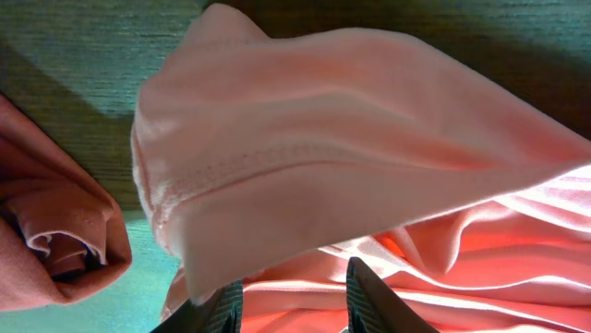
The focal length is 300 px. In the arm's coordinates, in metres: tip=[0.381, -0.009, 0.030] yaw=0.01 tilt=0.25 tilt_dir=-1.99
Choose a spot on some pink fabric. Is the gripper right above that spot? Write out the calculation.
Pink fabric: at (323, 139)
Spot straight below the gripper: (303, 190)
Error right in the picture ≈ 0.007 m
Error up in the picture ≈ 0.053 m
Picture right, in the arm's axes = (cos(yaw), sin(yaw)) = (cos(0.01), sin(0.01)) = (1.000, 0.010)
Picture up, in the arm's axes = (-sin(yaw), cos(yaw)) = (-0.010, 1.000)
Move = error right × picture right + error up × picture up = 0.007 × (1.000, 0.010) + 0.053 × (-0.010, 1.000) = (0.006, 0.053) m
Goal = tip + move = (0.381, -0.009) + (0.006, 0.053) = (0.387, 0.044) m
Distance to move = √(0.006² + 0.053²) = 0.053 m
Lined up (within 0.02 m)? 0.053 ≥ 0.02, so no
